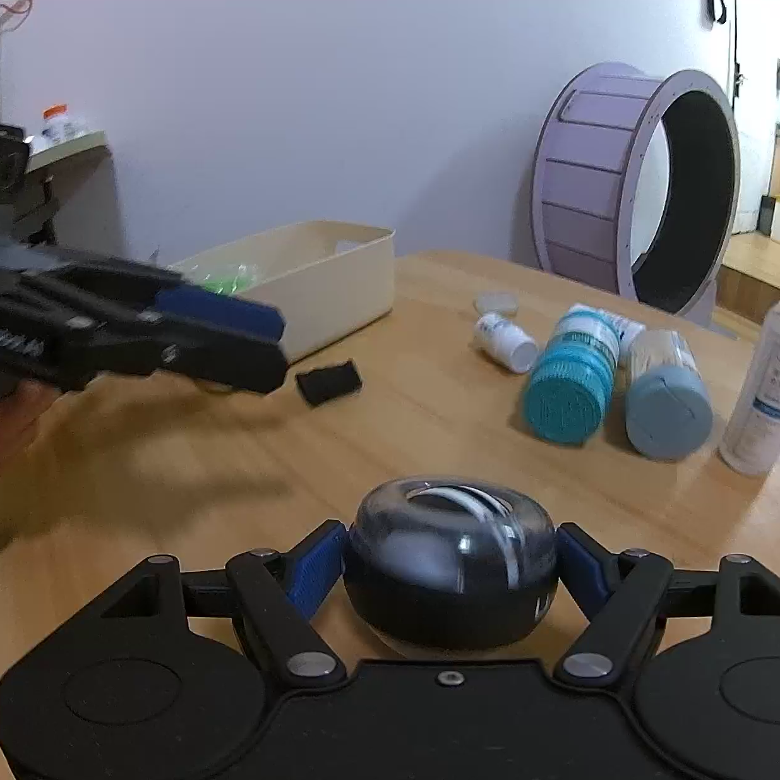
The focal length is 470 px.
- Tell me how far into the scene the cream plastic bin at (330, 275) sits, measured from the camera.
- about 0.319 meters
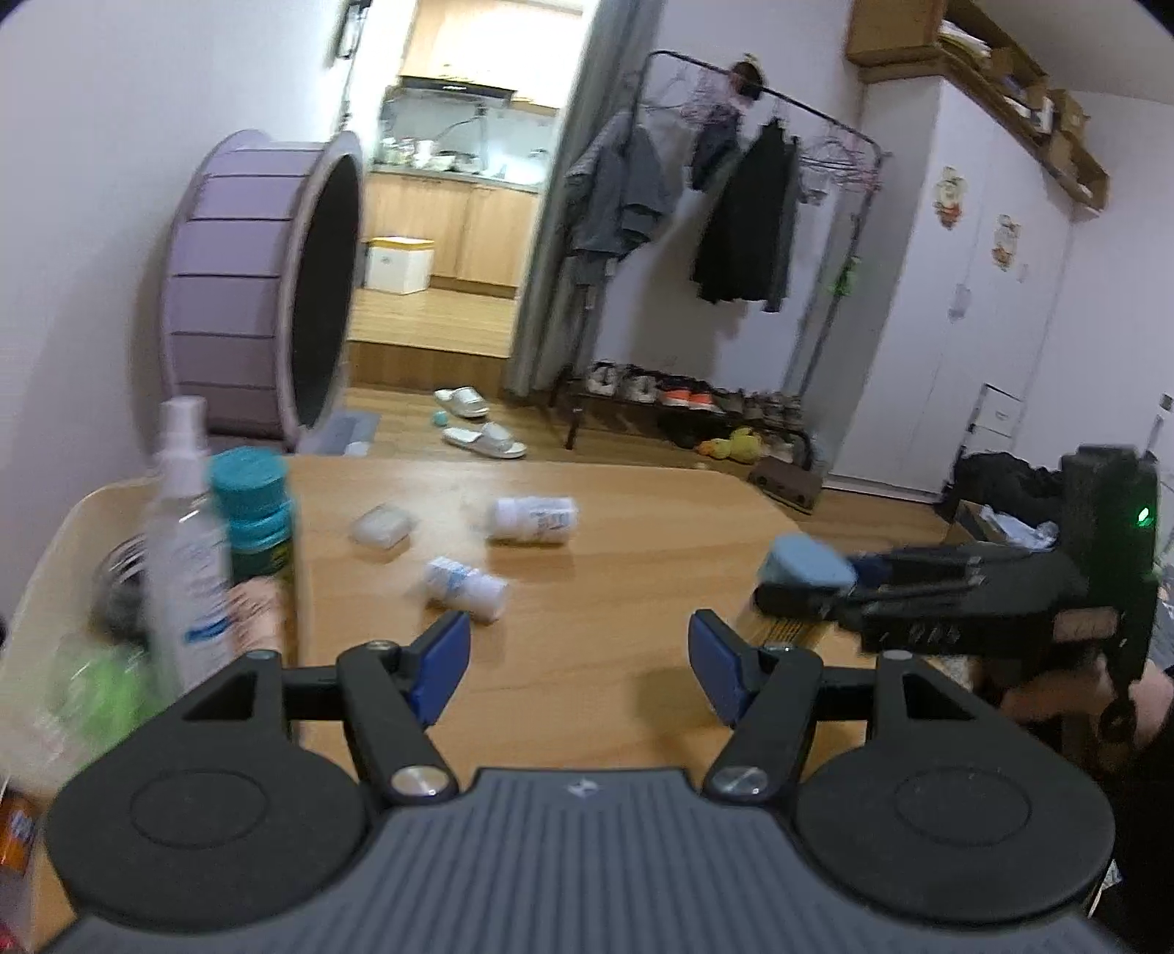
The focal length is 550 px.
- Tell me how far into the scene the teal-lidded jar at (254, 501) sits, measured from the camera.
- about 0.223 meters
